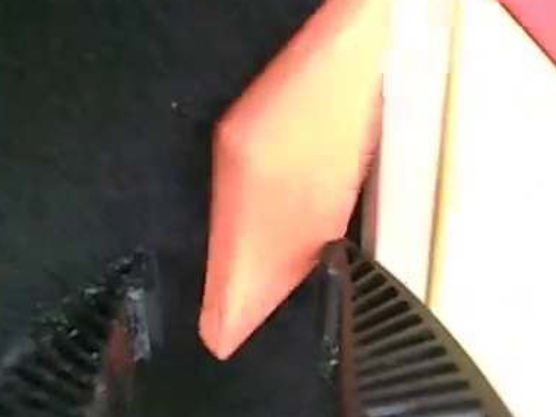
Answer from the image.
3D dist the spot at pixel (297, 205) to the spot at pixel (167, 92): 0.030 m
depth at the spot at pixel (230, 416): 0.143 m
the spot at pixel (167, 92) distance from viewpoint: 0.110 m
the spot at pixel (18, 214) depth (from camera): 0.116 m
